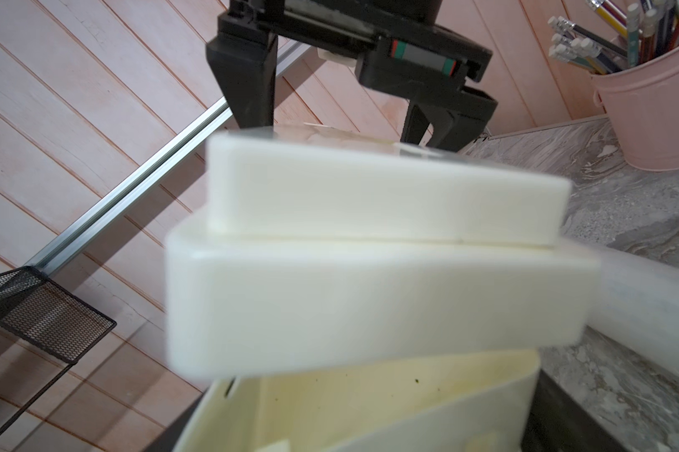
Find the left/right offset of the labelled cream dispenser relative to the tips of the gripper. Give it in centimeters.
left 0.1 cm
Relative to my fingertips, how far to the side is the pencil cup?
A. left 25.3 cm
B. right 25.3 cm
B. right 25.3 cm
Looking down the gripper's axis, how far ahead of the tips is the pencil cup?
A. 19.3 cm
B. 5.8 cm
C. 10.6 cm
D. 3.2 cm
A. 19.3 cm
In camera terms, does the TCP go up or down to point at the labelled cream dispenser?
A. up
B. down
A. up
